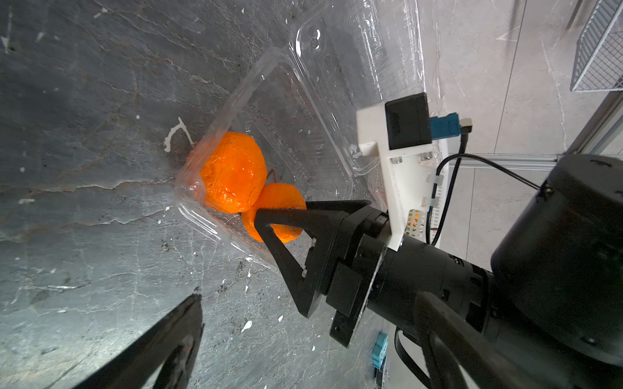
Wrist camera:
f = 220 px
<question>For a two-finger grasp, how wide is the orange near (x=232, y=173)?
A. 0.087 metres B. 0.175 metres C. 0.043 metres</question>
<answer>C</answer>
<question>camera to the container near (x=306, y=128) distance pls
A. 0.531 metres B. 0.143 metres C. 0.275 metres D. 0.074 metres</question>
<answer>C</answer>
